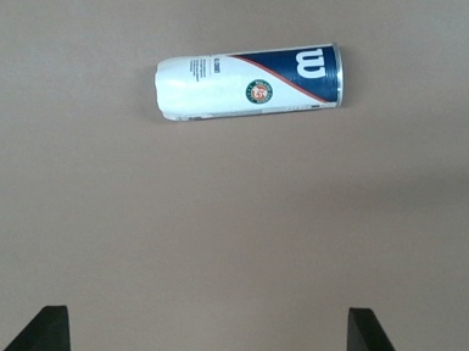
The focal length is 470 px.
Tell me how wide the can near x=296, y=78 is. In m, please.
0.069

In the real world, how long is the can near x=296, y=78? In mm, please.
206

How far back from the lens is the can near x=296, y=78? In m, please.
0.524

